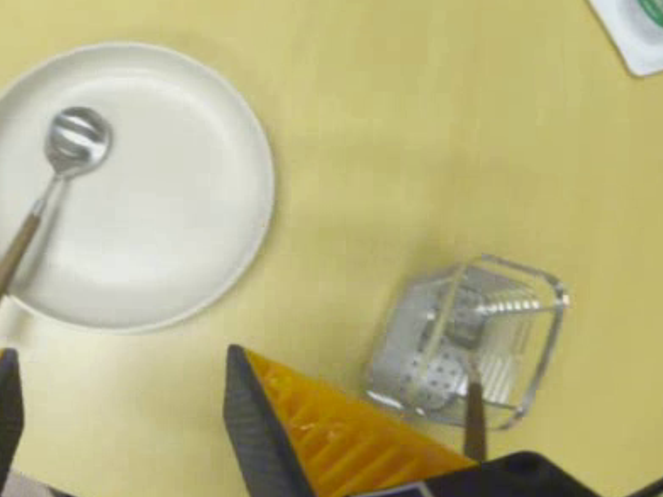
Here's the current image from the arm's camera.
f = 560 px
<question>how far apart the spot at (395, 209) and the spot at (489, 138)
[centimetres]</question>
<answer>10.6 centimetres</answer>
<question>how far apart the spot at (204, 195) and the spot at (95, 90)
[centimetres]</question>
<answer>11.5 centimetres</answer>
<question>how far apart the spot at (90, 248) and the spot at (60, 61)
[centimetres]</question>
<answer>14.8 centimetres</answer>
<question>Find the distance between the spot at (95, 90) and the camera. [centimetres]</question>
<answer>34.2 centimetres</answer>
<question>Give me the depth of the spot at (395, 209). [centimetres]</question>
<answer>39.3 centimetres</answer>
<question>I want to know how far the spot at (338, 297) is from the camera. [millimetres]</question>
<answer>373 millimetres</answer>
